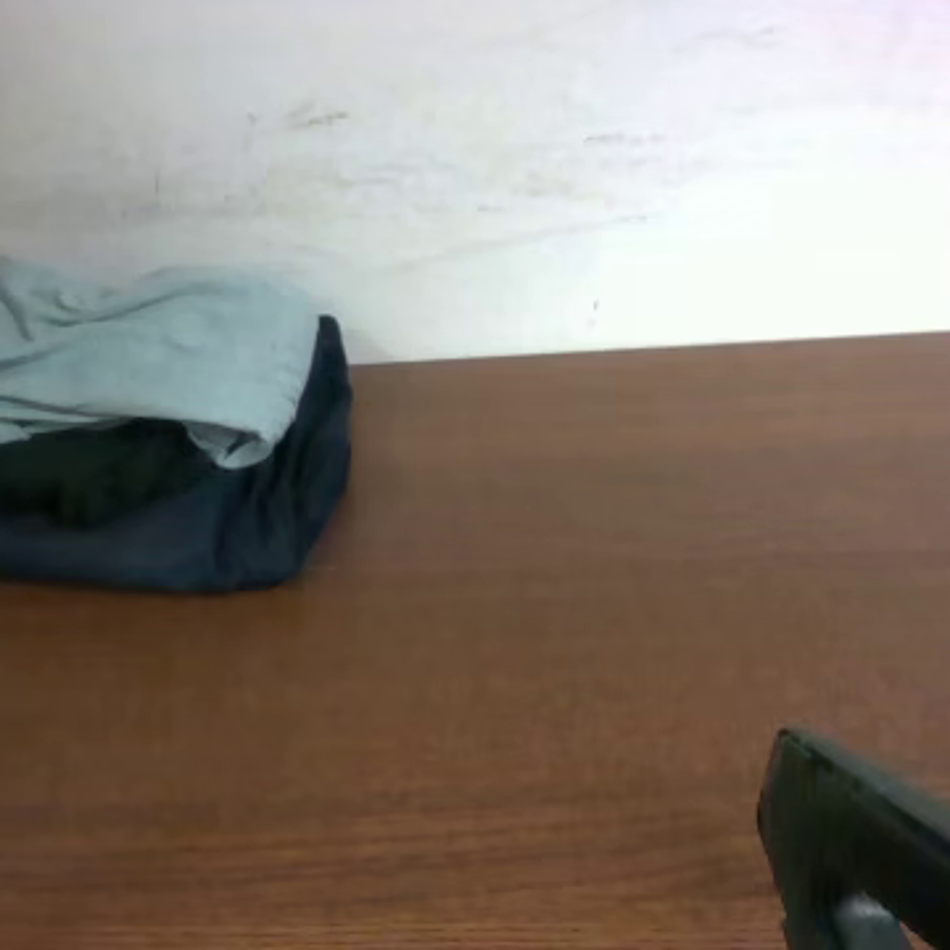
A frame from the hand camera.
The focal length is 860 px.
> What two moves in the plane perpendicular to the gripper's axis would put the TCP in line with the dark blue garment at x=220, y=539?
You'd move 6.1 centimetres to the left and 12.9 centimetres down.
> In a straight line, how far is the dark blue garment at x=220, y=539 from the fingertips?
Around 30.8 centimetres to the dark blue garment.
